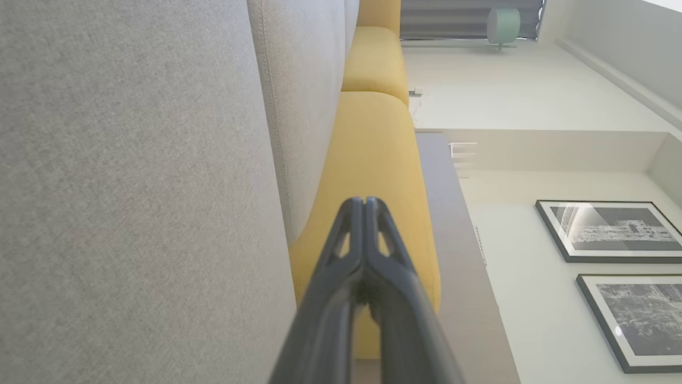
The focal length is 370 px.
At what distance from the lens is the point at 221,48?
29.6 cm

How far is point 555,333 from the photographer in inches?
51.19

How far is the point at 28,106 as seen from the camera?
137 millimetres

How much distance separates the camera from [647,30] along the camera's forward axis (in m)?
2.341

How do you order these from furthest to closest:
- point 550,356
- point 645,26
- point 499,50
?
point 499,50
point 645,26
point 550,356

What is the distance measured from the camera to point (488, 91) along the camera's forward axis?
2.473 meters

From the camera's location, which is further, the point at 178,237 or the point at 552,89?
the point at 552,89

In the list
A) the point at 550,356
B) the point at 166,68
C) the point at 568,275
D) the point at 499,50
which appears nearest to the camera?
the point at 166,68

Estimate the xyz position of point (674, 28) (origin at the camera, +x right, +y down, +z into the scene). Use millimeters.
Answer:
(2103, -1033, 2125)

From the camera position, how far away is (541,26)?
3.384 m

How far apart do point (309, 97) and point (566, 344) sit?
1234 millimetres

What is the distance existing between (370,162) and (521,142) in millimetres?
1281

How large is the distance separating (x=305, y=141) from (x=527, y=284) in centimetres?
121.8

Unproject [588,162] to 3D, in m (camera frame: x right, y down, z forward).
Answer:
(1.459, -0.174, 2.096)

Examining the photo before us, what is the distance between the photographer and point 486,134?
2043 millimetres

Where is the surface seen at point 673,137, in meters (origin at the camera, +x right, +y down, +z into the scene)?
(1.837, -0.301, 1.900)

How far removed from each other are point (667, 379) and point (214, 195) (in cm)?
156.5

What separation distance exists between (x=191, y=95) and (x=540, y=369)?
1.380 meters

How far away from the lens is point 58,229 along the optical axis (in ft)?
0.504

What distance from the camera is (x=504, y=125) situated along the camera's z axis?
6.791ft

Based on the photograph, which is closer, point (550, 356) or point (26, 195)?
point (26, 195)

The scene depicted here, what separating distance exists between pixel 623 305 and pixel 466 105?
1.390 metres
